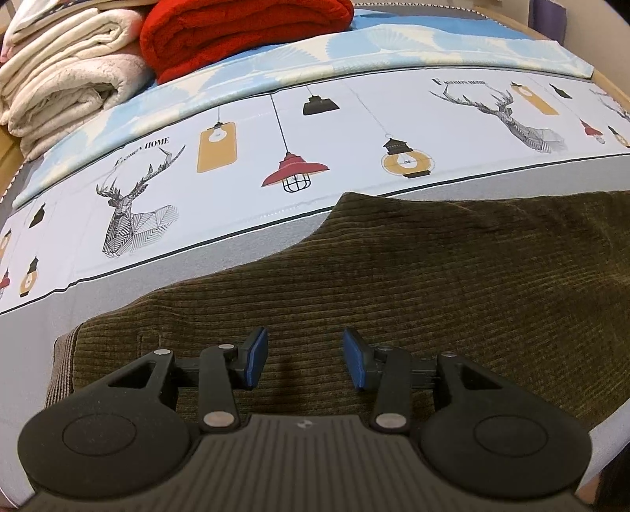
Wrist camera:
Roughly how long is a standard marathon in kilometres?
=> A standard marathon is about 42.2 kilometres long.
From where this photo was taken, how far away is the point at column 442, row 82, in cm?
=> Close to 42.7 cm.
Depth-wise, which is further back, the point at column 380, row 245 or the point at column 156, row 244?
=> The point at column 156, row 244.
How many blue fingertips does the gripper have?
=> It has two blue fingertips.
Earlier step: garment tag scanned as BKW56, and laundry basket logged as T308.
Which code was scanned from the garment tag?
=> The garment tag was scanned as BKW56.
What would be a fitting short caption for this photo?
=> Gripper above clothing on a bed
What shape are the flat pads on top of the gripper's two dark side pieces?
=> They are round, like discs.
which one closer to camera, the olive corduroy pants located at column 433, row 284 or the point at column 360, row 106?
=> The olive corduroy pants located at column 433, row 284, it seems.
